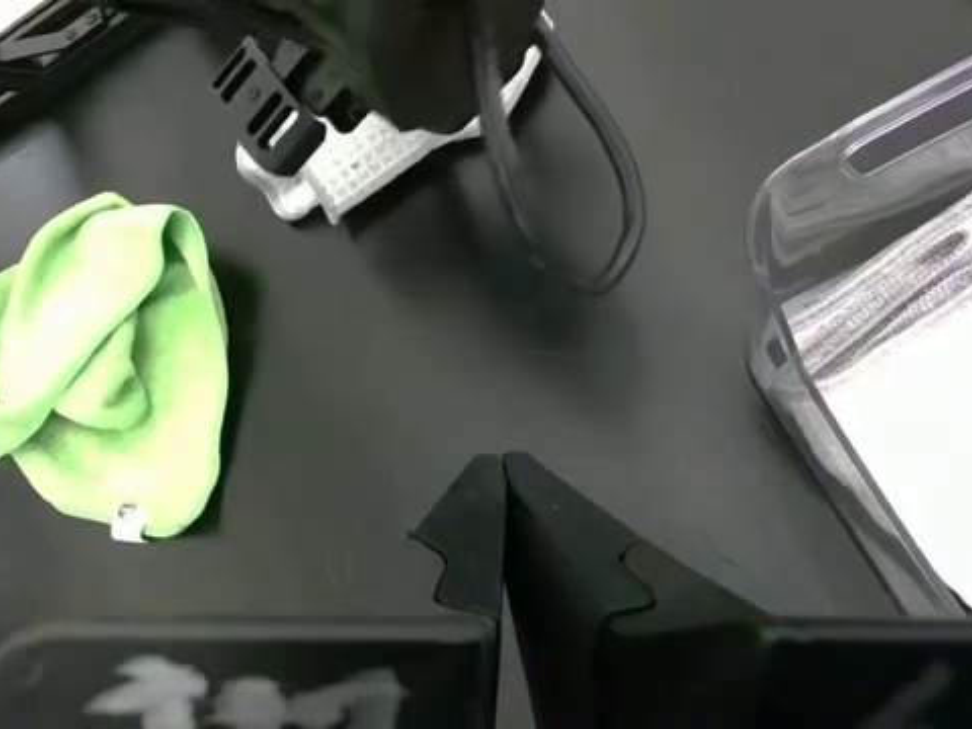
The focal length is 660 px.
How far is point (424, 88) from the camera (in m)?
0.181
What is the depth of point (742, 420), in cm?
28.0
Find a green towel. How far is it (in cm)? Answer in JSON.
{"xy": [82, 365], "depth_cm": 36.3}
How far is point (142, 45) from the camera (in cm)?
48.0
